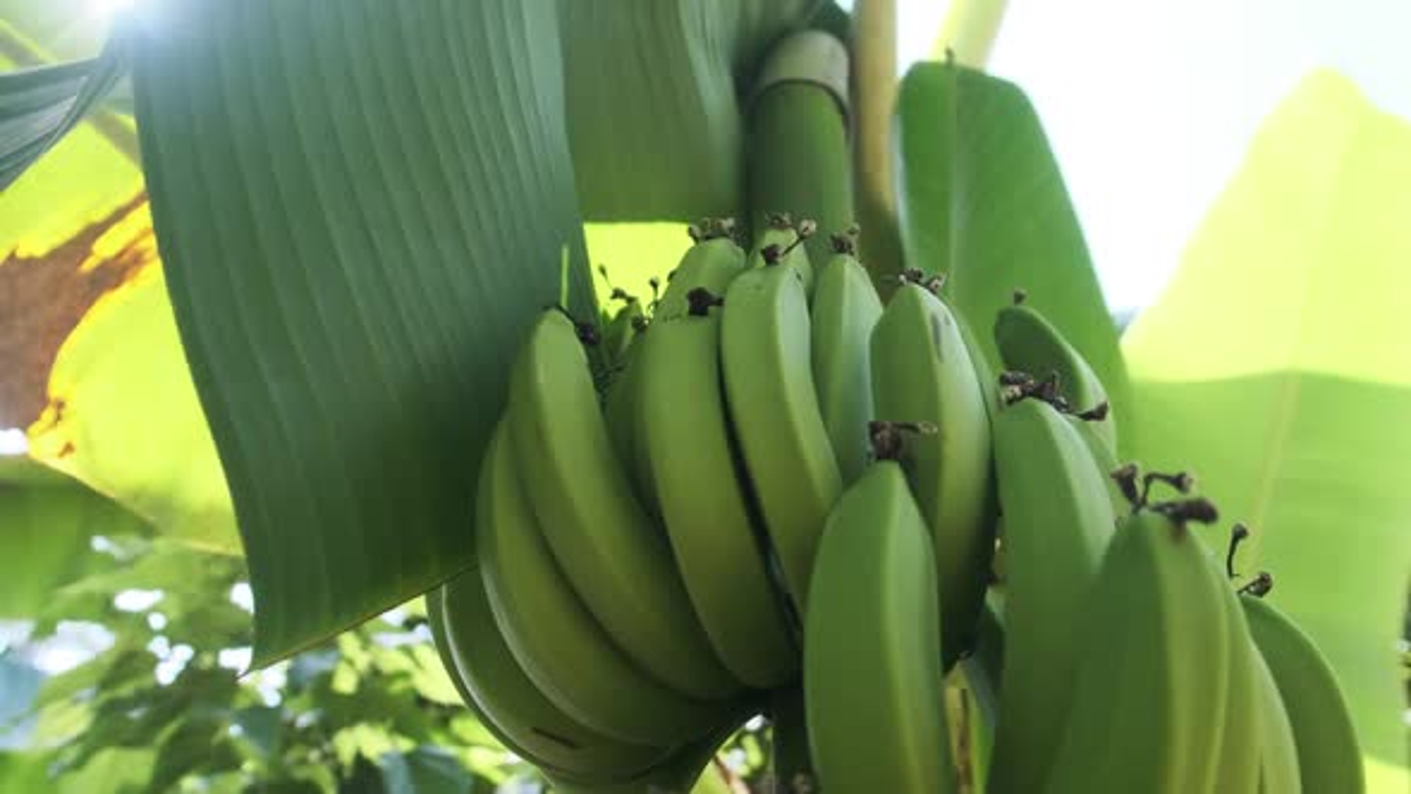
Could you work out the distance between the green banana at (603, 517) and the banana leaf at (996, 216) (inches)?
about 16.4 inches
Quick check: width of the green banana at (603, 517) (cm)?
about 3.3 centimetres
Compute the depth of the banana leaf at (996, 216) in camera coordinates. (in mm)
about 969 millimetres
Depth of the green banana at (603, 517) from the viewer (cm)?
about 62.5 centimetres
